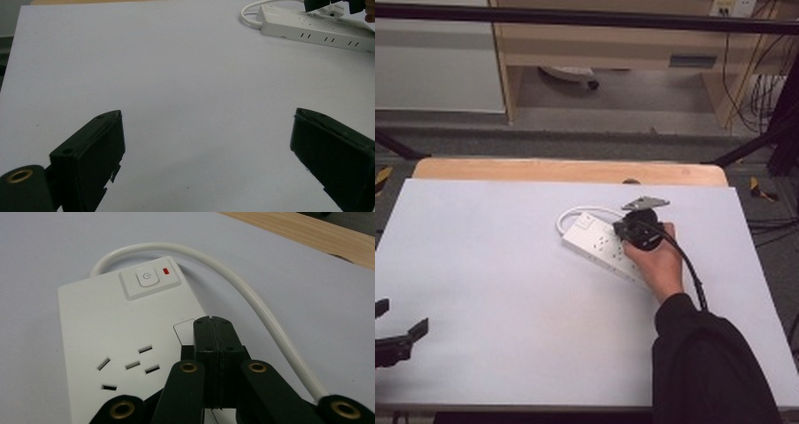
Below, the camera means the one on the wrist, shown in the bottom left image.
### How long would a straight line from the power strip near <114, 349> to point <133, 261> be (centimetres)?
Estimated: 10.4 cm.

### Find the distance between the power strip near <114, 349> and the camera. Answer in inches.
Approximately 4.6 in.

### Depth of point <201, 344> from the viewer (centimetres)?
Approximately 8.0 cm.

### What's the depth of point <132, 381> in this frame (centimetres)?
The camera is 10.7 cm from point <132, 381>.

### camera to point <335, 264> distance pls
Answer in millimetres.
The depth is 192 mm.

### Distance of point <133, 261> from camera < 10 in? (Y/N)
Y

